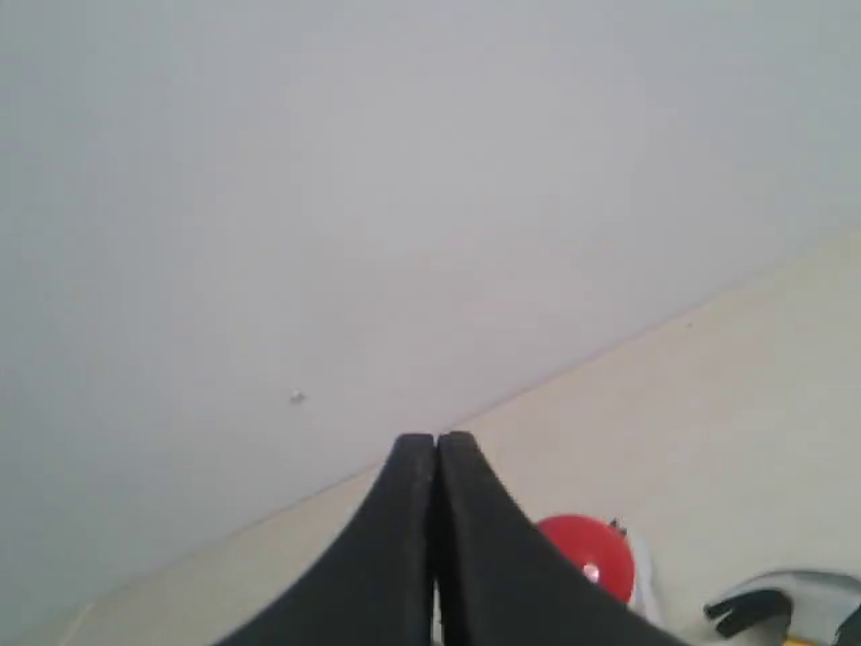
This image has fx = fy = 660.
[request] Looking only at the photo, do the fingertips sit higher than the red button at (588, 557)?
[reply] Yes.
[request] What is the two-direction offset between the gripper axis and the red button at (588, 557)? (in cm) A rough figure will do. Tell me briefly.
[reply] The gripper should go 9 cm right and 20 cm down.
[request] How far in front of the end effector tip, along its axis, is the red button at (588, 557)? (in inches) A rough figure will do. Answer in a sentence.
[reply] The fingertips would come level with the red button at (588, 557) after a forward move of 8 in.
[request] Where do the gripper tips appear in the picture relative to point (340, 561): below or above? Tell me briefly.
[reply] In the picture, the gripper tips are above point (340, 561).
